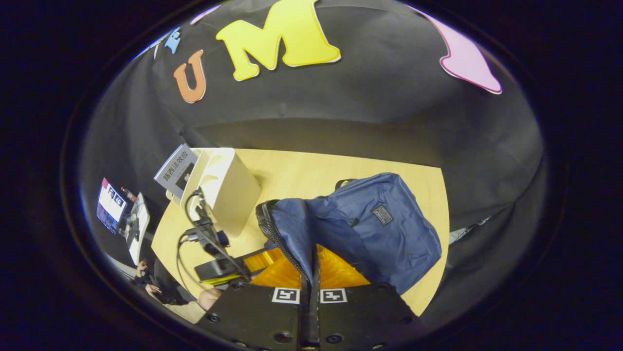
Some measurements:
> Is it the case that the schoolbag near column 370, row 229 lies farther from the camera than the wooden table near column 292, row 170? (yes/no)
No.
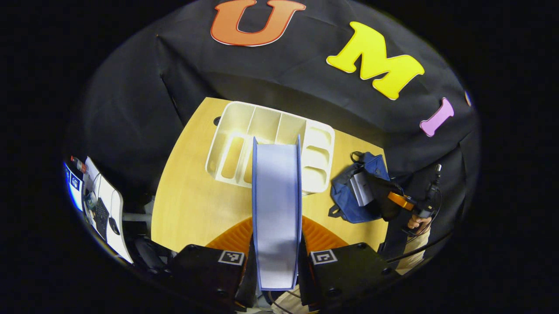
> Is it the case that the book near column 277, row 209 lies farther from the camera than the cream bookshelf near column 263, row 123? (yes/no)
No.
